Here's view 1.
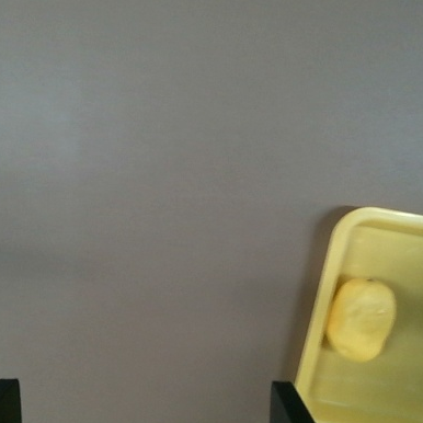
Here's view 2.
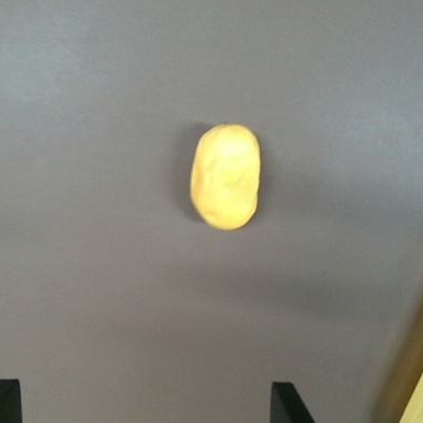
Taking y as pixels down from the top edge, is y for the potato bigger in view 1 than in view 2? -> yes
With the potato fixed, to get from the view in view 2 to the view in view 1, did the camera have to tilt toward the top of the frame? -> yes
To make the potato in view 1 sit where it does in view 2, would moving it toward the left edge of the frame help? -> yes
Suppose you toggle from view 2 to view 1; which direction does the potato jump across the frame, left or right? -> right
